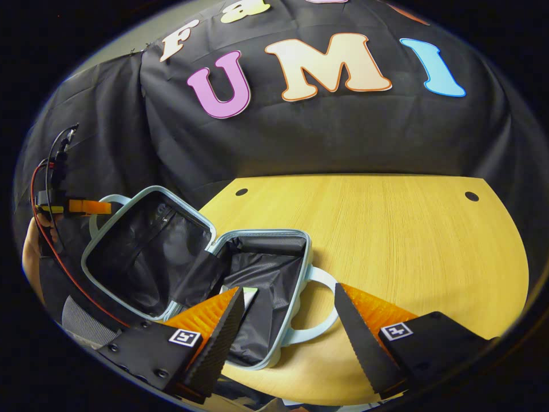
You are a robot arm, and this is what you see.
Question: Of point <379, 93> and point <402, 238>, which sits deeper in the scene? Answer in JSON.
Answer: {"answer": "point <379, 93>"}

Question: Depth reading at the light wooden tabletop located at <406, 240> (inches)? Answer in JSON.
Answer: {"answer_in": 13.5}

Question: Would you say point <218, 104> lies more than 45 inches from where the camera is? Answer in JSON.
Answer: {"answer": false}

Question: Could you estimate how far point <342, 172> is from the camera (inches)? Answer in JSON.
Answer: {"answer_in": 26.7}

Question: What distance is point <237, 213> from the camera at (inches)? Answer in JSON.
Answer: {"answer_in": 25.3}

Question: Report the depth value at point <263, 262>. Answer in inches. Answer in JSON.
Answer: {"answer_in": 15.7}

